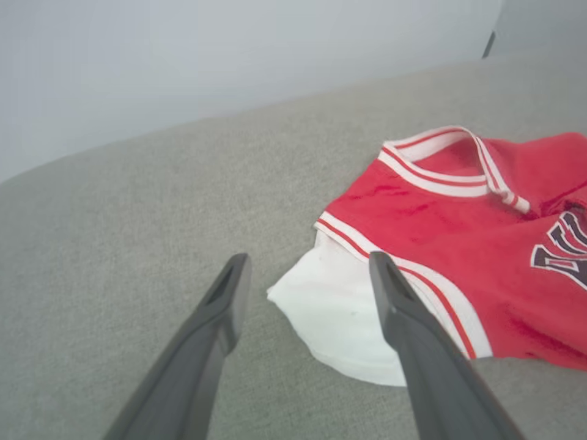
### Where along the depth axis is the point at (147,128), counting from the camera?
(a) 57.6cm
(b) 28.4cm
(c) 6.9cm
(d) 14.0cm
a

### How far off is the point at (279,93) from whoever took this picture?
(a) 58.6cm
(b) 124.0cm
a

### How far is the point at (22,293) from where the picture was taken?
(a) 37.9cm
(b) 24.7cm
b

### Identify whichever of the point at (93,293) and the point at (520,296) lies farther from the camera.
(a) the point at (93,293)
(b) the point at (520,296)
a

